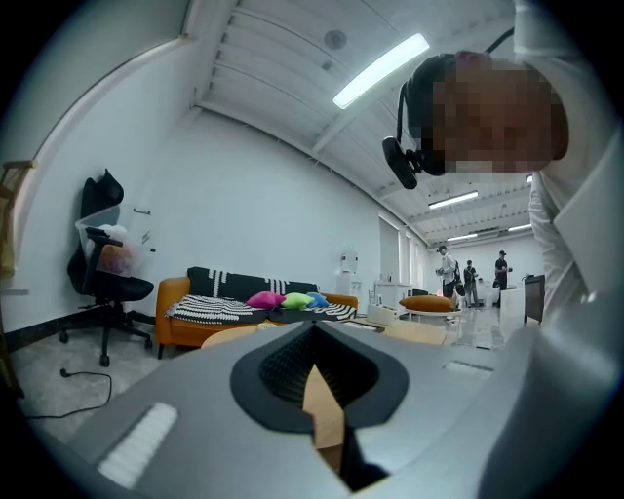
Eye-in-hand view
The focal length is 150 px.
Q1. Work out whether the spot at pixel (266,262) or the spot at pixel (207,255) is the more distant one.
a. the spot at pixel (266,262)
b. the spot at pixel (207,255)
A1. a

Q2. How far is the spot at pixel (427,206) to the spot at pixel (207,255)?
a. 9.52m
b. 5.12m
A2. b

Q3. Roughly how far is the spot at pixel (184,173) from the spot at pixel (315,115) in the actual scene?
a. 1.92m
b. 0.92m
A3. a

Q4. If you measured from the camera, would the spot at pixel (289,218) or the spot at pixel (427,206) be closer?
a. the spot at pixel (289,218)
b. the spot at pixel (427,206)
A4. a

